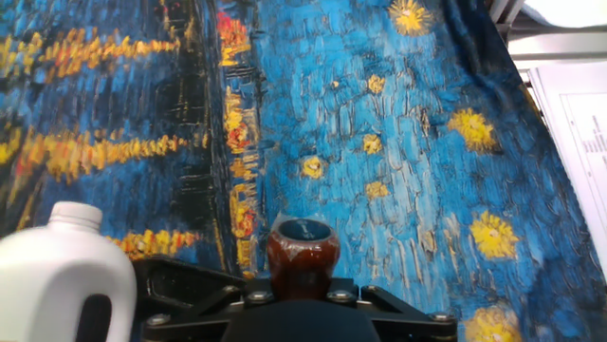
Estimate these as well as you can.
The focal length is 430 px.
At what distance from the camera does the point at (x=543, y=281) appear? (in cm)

41.8 cm or so.

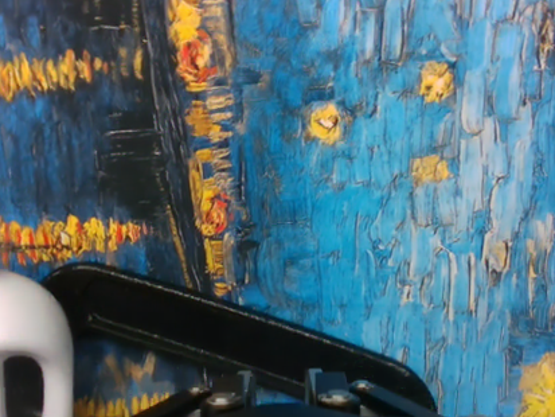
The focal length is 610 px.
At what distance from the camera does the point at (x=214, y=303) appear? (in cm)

41.1 cm or so.

